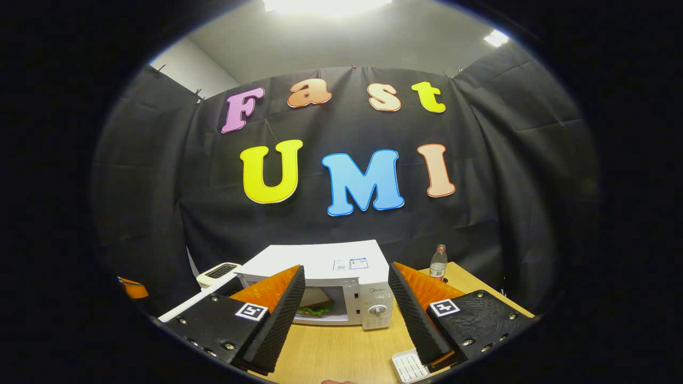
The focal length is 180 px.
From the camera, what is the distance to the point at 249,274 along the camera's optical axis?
0.34m

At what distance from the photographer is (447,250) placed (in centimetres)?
67.8

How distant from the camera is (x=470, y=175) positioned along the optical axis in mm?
687

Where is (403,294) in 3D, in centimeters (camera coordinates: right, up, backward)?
(4.2, -7.7, -9.3)

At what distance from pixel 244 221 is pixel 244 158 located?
327 millimetres

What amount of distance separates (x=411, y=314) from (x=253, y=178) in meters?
0.77

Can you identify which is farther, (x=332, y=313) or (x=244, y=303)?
(x=332, y=313)

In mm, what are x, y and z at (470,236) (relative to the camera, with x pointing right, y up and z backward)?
(659, -234, -667)

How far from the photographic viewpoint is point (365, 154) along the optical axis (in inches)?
28.56

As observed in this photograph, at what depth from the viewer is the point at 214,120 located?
0.65 meters

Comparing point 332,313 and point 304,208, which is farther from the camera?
point 304,208

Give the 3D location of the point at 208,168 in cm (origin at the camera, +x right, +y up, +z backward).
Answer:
(-66.3, 15.5, -64.0)

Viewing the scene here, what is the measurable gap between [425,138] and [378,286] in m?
0.76

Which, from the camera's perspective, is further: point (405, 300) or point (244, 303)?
point (405, 300)

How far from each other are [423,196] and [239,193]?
0.84 m

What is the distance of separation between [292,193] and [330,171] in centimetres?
19.4

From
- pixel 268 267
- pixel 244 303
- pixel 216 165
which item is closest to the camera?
pixel 244 303

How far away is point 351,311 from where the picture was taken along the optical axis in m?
0.35

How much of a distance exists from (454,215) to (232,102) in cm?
136.5

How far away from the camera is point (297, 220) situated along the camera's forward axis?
2.355ft

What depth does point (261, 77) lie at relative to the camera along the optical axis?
716 mm

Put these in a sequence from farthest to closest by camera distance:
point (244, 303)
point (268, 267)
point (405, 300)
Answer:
point (268, 267), point (405, 300), point (244, 303)

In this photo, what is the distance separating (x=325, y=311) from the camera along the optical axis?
406mm
